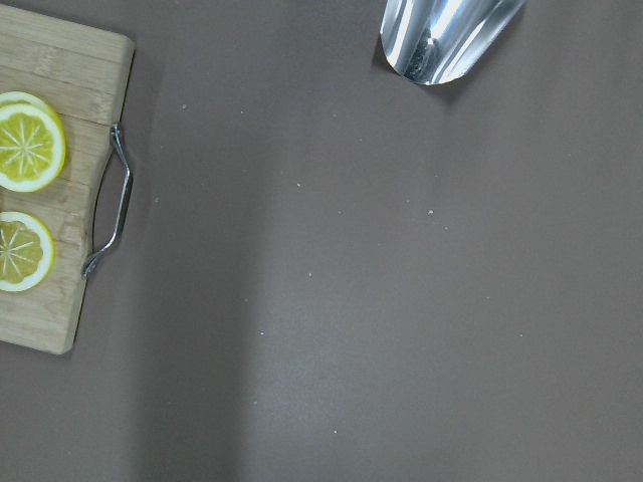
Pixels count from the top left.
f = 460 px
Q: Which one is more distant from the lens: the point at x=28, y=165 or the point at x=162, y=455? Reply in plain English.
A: The point at x=162, y=455 is the more distant one.
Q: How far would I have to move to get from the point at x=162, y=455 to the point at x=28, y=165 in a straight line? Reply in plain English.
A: I'd say 24cm.
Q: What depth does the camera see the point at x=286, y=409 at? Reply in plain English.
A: About 37cm.
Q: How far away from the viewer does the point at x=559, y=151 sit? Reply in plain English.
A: Close to 35cm.
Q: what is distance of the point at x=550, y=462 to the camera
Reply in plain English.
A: Its depth is about 37cm.
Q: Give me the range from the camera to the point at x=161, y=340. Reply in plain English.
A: Looks like 36cm.
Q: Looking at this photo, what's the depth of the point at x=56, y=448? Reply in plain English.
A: I'd say 37cm.
